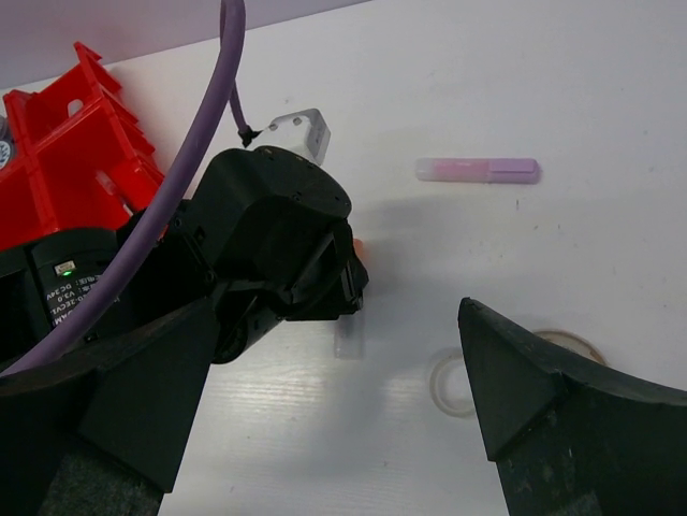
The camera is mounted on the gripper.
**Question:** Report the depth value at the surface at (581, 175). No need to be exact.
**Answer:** I'd say 40 cm.

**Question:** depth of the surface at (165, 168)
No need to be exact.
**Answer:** That's 55 cm.

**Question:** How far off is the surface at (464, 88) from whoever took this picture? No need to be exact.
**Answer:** The surface at (464, 88) sits about 47 cm away.

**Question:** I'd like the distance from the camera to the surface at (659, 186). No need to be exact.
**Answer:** Estimated at 37 cm.

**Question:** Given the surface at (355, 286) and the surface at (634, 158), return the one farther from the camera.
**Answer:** The surface at (634, 158) is further.

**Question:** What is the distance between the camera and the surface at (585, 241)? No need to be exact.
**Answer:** The camera is 38 cm from the surface at (585, 241).

